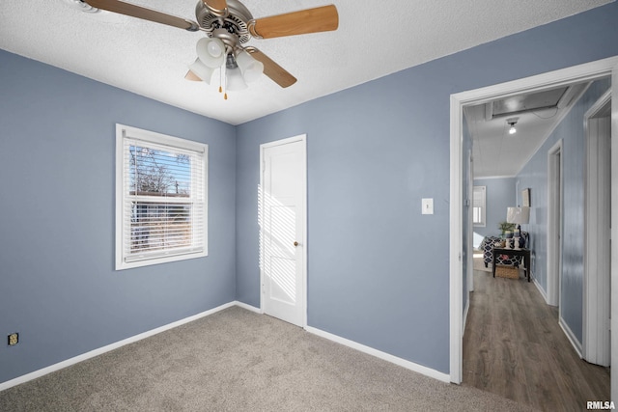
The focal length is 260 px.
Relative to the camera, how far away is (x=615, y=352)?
148cm

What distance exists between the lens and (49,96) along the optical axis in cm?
226

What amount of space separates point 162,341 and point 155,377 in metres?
0.67

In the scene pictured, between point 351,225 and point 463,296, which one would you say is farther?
point 463,296

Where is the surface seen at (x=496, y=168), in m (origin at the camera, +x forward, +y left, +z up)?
(7.48, -5.31, 1.07)

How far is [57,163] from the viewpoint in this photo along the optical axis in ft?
7.54

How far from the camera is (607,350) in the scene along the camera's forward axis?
223cm

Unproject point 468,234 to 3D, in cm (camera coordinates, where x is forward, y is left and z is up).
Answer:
(387, -234, -42)

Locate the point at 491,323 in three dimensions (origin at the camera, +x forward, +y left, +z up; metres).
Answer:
(3.16, -2.19, -1.41)

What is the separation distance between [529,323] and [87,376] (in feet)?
15.0

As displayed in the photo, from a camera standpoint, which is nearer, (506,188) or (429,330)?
(429,330)

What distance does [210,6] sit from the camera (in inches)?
44.2

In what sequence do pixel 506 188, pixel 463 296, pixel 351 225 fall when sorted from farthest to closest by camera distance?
pixel 506 188
pixel 463 296
pixel 351 225

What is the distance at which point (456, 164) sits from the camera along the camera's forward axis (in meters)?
2.09

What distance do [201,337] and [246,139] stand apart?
2.50 metres

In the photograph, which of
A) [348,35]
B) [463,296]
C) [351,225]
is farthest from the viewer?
[463,296]

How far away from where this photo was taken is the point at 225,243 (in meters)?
3.68

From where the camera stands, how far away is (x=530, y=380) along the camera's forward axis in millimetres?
2096

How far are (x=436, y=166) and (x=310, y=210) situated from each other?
54.2 inches

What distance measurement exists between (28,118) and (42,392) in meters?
2.14

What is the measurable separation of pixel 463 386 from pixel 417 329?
477mm

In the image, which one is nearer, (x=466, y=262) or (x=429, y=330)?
(x=429, y=330)

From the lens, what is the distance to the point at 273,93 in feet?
9.09
